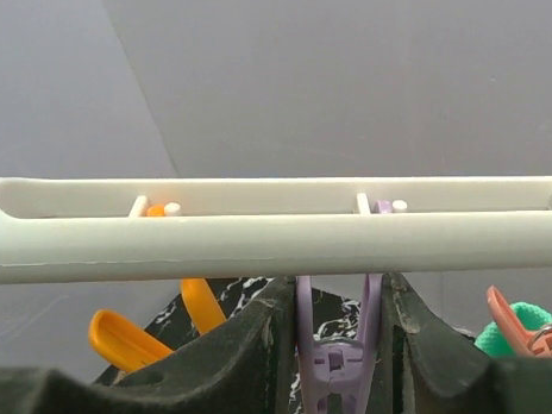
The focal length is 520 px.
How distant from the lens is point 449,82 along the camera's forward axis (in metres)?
0.454

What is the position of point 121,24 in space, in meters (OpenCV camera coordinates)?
(-0.180, -0.218, 0.661)

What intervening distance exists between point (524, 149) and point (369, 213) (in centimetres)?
37.4

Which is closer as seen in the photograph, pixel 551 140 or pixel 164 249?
pixel 164 249

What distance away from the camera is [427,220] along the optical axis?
0.403 feet

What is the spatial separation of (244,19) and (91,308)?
1.410 ft

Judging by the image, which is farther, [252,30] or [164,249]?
[252,30]

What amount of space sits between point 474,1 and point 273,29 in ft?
0.696

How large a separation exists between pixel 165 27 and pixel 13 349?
0.418m

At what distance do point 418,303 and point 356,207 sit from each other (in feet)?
0.123

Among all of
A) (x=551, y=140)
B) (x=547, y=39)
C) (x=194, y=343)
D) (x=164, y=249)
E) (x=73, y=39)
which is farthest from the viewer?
(x=73, y=39)

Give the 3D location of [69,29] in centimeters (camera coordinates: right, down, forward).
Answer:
(-22.7, -19.9, 63.0)

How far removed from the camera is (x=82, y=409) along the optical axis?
0.041 m

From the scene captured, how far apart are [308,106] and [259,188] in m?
0.445

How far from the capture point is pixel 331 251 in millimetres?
123

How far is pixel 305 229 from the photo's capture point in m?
0.123

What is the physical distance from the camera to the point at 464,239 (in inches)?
4.77

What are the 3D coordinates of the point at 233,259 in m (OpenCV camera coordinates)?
(-0.009, 0.012, 0.123)

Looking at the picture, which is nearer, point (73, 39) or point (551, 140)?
point (551, 140)

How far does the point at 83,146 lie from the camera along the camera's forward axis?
0.673 metres

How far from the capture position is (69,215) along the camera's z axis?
13.6 cm

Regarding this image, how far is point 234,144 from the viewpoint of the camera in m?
0.677

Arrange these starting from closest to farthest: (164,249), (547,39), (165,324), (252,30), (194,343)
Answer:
(194,343)
(164,249)
(547,39)
(252,30)
(165,324)
